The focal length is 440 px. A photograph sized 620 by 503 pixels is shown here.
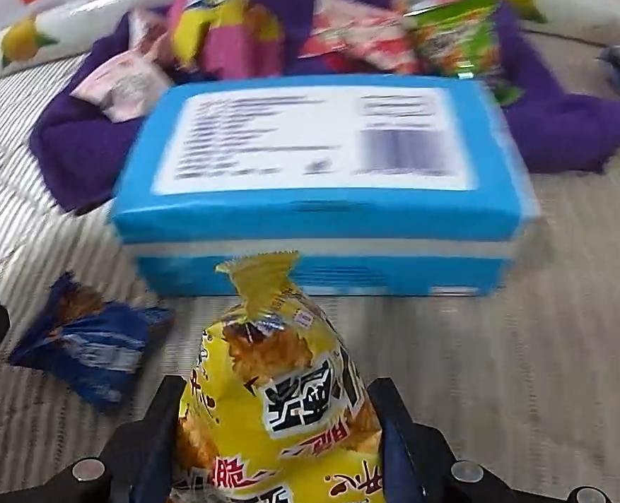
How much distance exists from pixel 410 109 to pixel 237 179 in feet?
0.25

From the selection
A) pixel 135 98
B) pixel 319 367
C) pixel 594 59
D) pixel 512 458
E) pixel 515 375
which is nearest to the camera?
pixel 319 367

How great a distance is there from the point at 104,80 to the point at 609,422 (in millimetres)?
329

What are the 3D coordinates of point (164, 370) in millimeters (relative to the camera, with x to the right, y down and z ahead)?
(-60, 49, 167)

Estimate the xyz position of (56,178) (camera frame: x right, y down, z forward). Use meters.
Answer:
(-0.146, -0.045, 0.219)

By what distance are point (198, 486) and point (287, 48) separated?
320 millimetres

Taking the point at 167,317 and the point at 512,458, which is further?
the point at 167,317

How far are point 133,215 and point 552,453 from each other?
0.18 meters

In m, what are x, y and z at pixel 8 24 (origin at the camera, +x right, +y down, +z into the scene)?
(-0.333, -0.267, 0.356)

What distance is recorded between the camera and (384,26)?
0.24 m

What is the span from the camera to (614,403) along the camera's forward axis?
14.3 centimetres

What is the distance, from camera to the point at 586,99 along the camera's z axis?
0.669 ft

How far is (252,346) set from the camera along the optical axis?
89 millimetres

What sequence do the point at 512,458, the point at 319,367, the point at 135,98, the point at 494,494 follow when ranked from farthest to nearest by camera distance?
1. the point at 135,98
2. the point at 512,458
3. the point at 319,367
4. the point at 494,494

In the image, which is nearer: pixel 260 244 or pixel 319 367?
pixel 319 367

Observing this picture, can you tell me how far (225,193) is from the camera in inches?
5.78

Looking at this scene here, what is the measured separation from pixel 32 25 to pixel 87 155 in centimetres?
27.2

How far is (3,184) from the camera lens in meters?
0.26

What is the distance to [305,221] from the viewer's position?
0.487ft

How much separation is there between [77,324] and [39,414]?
0.05m

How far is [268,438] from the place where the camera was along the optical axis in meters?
0.09

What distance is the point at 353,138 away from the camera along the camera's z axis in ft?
0.52
